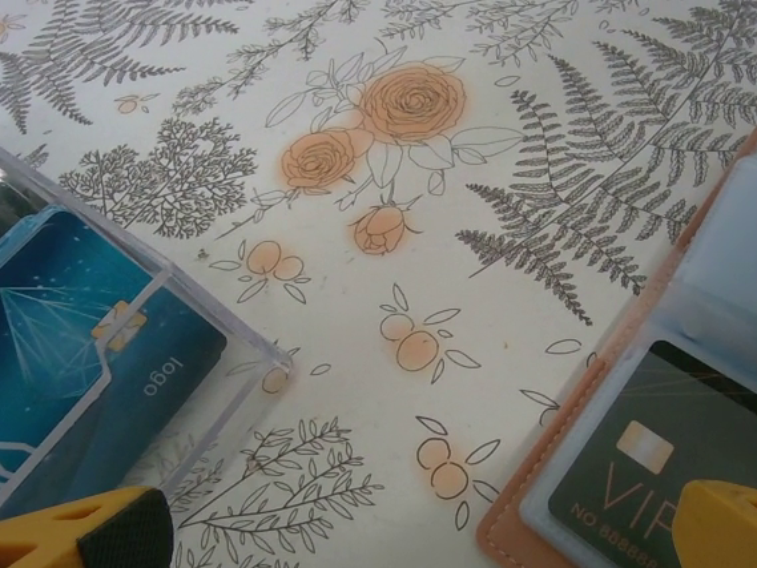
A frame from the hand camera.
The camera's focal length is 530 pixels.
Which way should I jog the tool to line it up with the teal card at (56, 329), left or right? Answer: Left.
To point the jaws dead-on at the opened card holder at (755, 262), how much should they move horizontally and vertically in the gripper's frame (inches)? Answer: Right by 3.7 inches; up by 0.9 inches.
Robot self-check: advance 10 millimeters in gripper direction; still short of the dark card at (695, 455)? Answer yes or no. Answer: Yes.
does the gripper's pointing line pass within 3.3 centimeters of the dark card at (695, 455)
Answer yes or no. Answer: No.
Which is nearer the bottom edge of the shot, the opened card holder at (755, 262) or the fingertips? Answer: The fingertips.
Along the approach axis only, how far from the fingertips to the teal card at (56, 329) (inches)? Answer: 1.4 inches.
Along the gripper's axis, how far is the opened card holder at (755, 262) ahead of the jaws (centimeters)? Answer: 6.8 centimeters.
